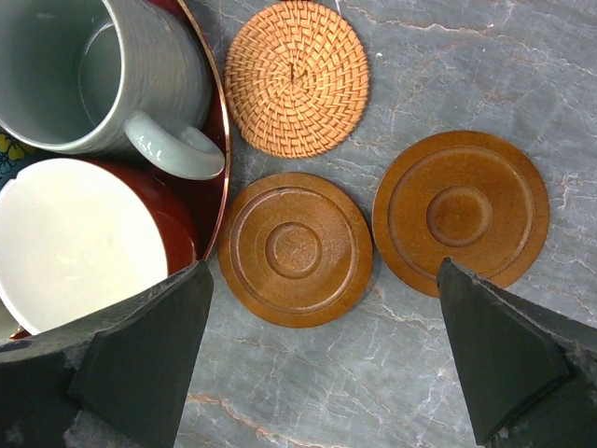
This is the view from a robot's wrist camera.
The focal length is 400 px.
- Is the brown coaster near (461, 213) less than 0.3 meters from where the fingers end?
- yes
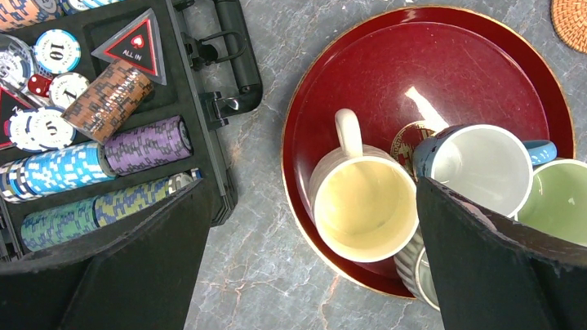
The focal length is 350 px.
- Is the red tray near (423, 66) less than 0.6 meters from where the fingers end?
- yes
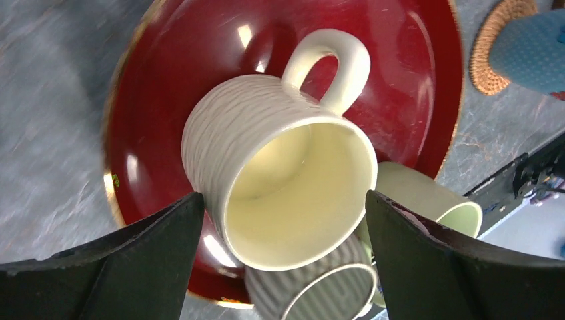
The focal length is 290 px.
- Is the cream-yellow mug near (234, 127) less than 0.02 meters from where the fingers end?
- no
